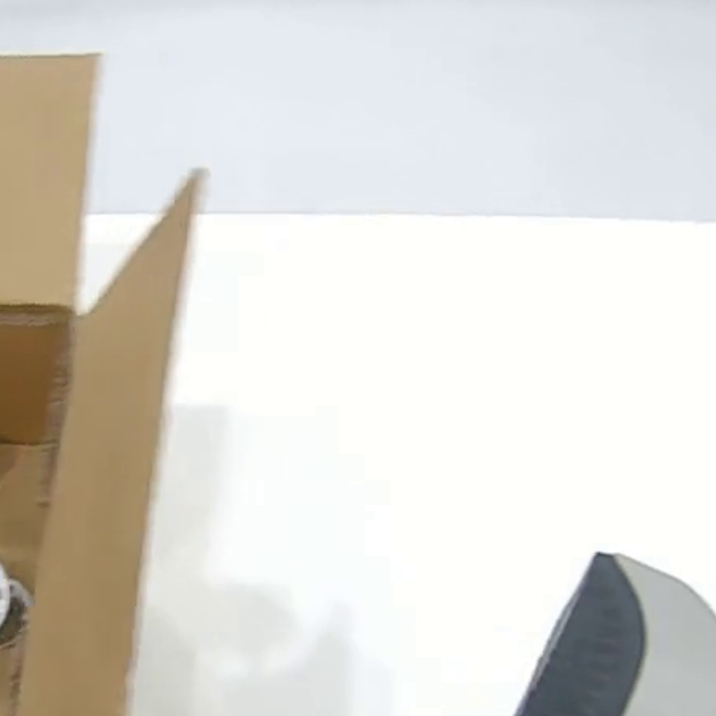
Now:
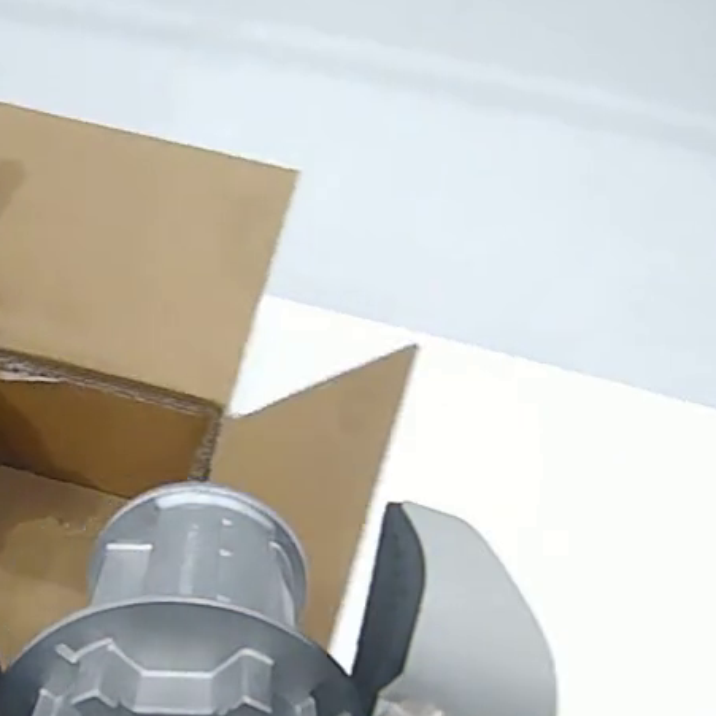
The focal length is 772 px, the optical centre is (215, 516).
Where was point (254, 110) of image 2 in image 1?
[148, 63]
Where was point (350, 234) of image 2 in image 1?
[268, 163]
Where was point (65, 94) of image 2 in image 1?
out of view
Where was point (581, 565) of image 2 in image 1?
[509, 406]
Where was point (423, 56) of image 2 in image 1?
out of view
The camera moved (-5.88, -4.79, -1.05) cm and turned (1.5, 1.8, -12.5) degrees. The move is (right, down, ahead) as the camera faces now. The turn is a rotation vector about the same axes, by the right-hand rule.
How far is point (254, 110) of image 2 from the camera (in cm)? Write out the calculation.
Same point in image 1: (148, 63)
Lens distortion: too large to triangulate
Depth ~ 142.5 cm
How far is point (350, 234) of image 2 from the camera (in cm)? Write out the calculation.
Same point in image 1: (268, 163)
Lens distortion: too large to triangulate
Depth ~ 132.7 cm
